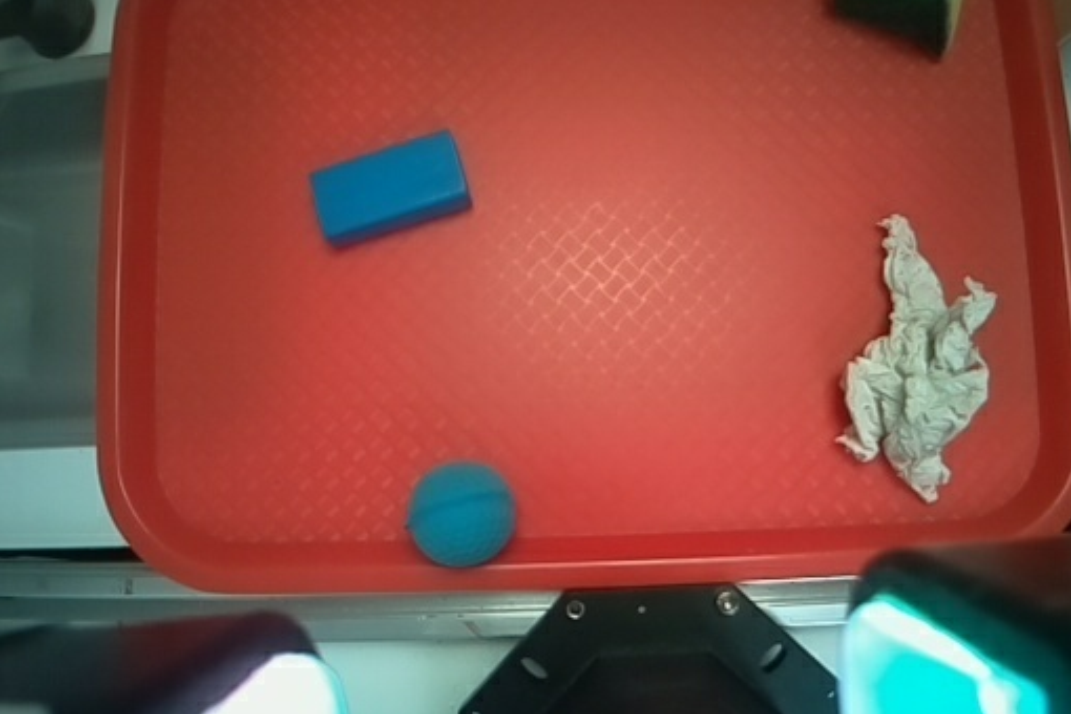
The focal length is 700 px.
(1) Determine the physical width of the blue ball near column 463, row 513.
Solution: Approximately 4 cm.
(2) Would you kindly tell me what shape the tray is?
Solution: The tray is rectangular with rounded corners.
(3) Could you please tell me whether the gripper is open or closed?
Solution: It is open.
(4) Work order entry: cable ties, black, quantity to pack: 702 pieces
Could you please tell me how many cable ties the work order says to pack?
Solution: The work order says to pack 702 pieces.
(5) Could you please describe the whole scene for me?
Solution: A red tray with a textured surface holds a few separate items, including a blue block, a blue ball and a crumpled piece of pale paper. A dark object is partly visible at the top right edge of the tray. Parts of the gripper can be seen along the bottom of the photo.
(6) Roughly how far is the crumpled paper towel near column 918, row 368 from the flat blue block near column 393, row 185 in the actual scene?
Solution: Approximately 23 cm.
